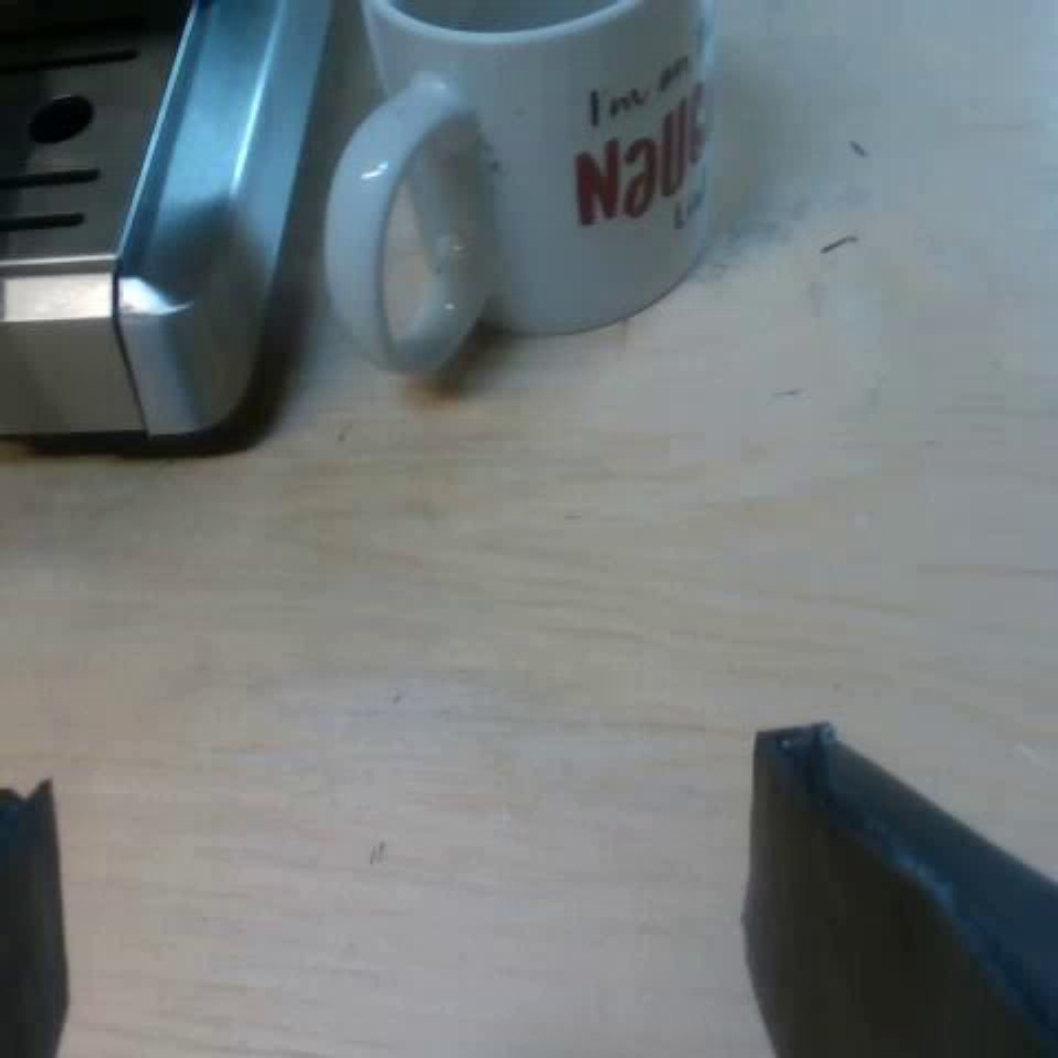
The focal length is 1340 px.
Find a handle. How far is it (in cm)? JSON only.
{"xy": [428, 111], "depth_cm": 30.2}
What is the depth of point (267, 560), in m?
0.347
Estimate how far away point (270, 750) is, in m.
0.316
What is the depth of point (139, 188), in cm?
34.8
